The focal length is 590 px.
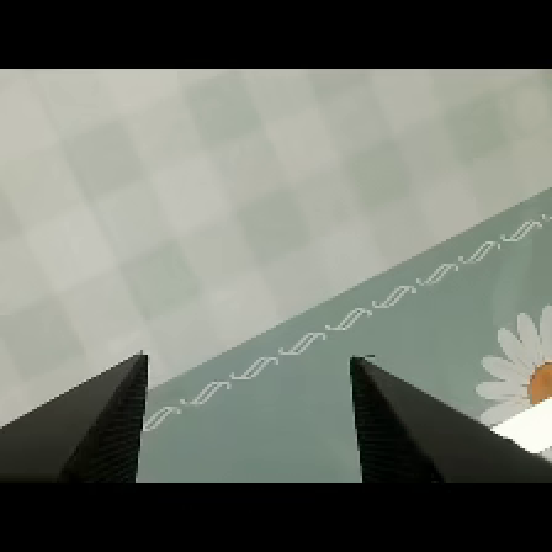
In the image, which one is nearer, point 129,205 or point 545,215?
point 129,205

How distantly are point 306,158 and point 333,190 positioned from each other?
2.7cm

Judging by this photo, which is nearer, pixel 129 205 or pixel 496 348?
pixel 129 205

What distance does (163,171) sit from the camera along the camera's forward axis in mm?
357

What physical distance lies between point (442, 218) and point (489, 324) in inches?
3.27

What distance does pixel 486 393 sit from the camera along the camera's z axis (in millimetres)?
418

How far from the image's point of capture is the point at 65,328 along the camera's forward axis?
351mm

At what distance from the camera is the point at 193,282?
36.6 cm

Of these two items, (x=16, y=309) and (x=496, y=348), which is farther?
(x=496, y=348)

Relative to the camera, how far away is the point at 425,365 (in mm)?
406

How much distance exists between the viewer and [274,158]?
1.219 ft

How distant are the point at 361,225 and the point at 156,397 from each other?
17.1 cm

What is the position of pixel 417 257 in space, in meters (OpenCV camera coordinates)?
(0.108, -0.019, 0.399)

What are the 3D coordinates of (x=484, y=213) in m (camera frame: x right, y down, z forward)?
(0.156, -0.050, 0.408)

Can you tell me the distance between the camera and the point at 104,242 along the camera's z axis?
0.352 metres

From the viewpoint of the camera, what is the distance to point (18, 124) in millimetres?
337

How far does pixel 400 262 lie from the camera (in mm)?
397

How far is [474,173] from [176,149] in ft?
0.664

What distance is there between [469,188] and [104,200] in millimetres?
241

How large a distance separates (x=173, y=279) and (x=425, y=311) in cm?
17.2

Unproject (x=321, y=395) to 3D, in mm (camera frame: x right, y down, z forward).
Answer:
(42, 73, 390)
